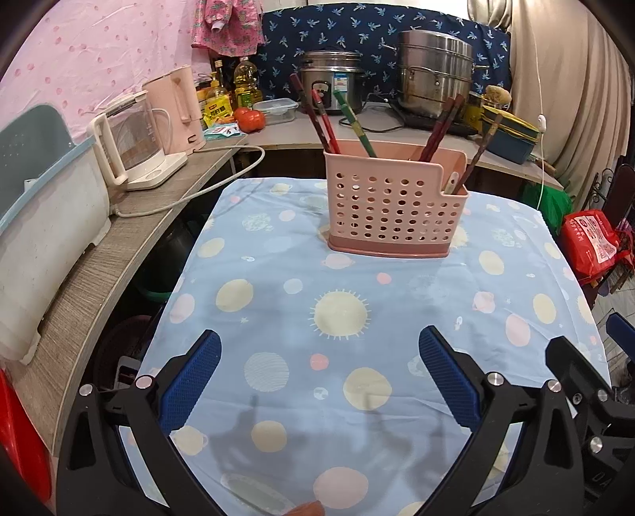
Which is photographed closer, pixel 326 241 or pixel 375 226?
pixel 375 226

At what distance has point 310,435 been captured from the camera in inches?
7.23

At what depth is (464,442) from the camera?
155mm

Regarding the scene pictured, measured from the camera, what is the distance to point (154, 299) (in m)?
0.509

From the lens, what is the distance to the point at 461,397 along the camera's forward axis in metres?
0.062

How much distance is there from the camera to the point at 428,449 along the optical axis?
6.29 inches

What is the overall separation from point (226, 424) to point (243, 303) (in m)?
0.151

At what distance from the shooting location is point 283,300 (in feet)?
0.970

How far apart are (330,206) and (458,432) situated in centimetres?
30.5

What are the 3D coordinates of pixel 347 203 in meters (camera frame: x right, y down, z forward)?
(0.037, -0.067, 0.297)

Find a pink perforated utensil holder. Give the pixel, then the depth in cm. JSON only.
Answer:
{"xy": [393, 203], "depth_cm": 28.0}

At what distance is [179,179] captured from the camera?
1.443 feet

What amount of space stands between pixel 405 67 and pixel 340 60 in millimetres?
228

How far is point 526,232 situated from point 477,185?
425mm

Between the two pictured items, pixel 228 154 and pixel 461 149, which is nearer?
pixel 228 154

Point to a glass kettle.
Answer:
(131,147)

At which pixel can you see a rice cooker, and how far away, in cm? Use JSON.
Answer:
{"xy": [331, 79], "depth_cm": 68.6}

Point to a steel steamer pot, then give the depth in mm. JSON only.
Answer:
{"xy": [435, 76], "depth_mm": 539}

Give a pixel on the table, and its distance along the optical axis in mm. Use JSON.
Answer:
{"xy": [278, 318], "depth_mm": 279}

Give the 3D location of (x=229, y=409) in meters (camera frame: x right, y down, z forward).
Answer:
(-0.090, 0.154, 0.201)

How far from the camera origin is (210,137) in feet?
2.021

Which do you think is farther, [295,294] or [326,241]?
[326,241]

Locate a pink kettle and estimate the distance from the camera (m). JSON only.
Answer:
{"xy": [179, 107], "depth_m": 0.446}
